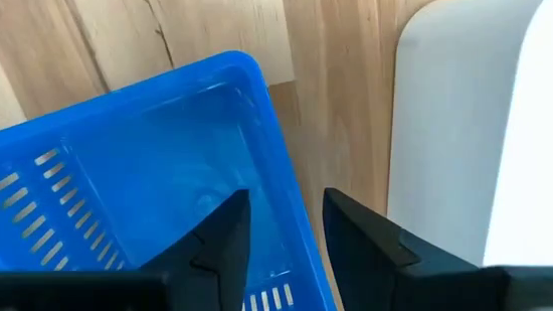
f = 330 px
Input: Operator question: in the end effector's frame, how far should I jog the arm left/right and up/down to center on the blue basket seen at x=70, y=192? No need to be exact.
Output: You'd move 0.10 metres left and 0.02 metres down.
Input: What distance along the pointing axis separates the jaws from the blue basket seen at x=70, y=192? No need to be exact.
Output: Estimated 0.05 metres.
